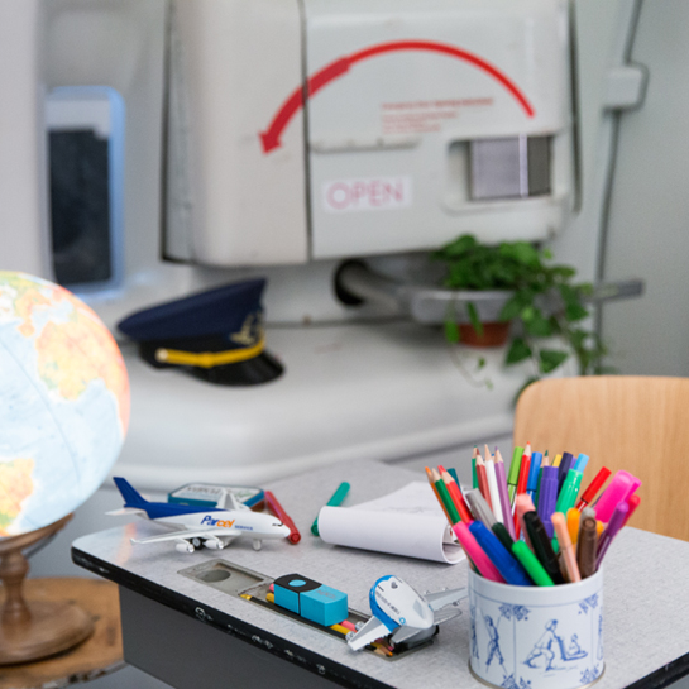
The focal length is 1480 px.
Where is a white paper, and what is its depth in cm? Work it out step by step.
Pixel: (395, 526)
Endpoints: (317, 518), (453, 532)
Span in pixels = √((453 - 317)² + (532 - 518)²) = 137 px
True span ≈ 12.0 cm
Distance = focal length · true span / span in pixels = 1480 · 12.0 / 137 = 129.6 cm
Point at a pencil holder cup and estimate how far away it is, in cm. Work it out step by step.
Pixel: (536, 634)
Endpoints: (472, 628), (601, 637)
Span in pixels = √((601 - 472)² + (637 - 628)²) = 129 px
True span ≈ 9.2 cm
Distance = focal length · true span / span in pixels = 1480 · 9.2 / 129 = 105.6 cm
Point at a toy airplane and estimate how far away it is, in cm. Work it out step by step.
Pixel: (200, 522)
Endpoints: (109, 512), (287, 535)
Span in pixels = √((287 - 109)² + (535 - 512)²) = 179 px
True span ≈ 16.1 cm
Distance = focal length · true span / span in pixels = 1480 · 16.1 / 179 = 133.1 cm
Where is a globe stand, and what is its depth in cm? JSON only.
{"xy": [15, 625], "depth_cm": 167.1}
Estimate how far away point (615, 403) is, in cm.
163.5
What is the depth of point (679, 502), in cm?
160.3
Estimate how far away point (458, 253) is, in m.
2.180
